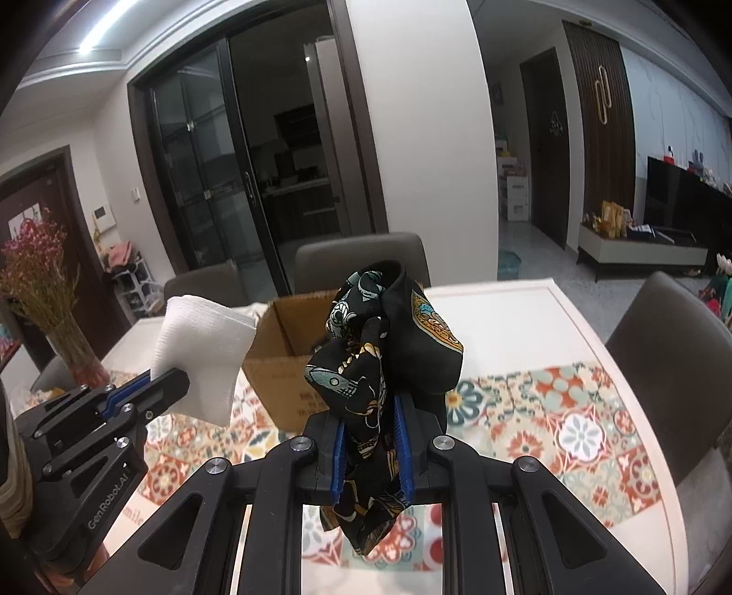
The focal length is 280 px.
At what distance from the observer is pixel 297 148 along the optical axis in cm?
312.5

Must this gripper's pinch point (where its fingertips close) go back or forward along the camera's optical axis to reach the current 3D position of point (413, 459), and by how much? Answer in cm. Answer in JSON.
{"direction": "back", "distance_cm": 5.5}

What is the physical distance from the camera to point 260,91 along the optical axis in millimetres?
2509

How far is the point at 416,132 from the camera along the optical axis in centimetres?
111.6

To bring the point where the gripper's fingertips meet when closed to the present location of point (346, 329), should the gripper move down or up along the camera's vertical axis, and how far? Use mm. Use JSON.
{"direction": "up", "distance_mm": 31}

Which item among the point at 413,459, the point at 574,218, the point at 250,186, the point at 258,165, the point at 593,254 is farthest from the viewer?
the point at 258,165

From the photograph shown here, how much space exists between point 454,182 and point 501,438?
1.25 meters

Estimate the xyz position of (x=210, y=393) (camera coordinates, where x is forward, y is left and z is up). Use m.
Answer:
(0.152, 0.101, -0.049)

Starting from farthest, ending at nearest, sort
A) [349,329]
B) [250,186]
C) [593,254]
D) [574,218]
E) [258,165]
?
[258,165] > [574,218] > [593,254] > [250,186] > [349,329]

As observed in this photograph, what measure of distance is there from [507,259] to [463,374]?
1607mm

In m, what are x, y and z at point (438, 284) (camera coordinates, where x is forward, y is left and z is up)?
(1.574, -0.390, 0.174)

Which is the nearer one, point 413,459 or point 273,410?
point 413,459

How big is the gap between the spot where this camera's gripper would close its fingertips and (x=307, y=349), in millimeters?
360

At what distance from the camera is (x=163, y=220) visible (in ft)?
4.93

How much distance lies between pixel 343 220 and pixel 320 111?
70.2 cm

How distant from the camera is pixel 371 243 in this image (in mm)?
731

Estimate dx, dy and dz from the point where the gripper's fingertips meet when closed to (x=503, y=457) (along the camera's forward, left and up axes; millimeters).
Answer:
(171, -168, -145)

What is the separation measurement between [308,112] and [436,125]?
2489mm

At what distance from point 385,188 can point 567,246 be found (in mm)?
2087

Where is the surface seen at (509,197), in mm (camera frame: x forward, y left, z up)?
(2965, -1714, 1455)

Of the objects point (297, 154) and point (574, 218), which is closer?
point (574, 218)

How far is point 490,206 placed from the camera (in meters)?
1.28

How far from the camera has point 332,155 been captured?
4.740 ft

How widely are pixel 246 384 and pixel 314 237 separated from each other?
126.50 inches

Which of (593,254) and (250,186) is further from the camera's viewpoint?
(593,254)

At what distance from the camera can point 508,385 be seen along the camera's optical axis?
0.39 metres

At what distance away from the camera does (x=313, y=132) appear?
9.537 feet
